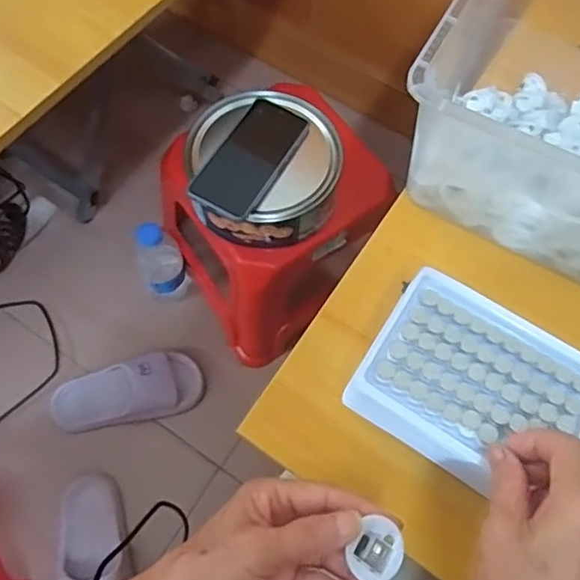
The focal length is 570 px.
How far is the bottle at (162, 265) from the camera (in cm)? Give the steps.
Edge pixels: (148, 222), (173, 298)
Actual size across the line of sight ≈ 12.4 cm
Size in the image = √((173 − 148)² + (298 − 222)²) = 80 px
Depth = focal length × actual size ÷ size in the image = 570 × 12.4 ÷ 80 = 88.3 cm
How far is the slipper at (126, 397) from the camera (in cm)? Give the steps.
Edge pixels: (49, 409), (202, 374)
Actual size across the line of sight ≈ 24.5 cm
Size in the image = √((202 − 49)² + (409 − 374)²) = 157 px
Depth = focal length × actual size ÷ size in the image = 570 × 24.5 ÷ 157 = 88.9 cm
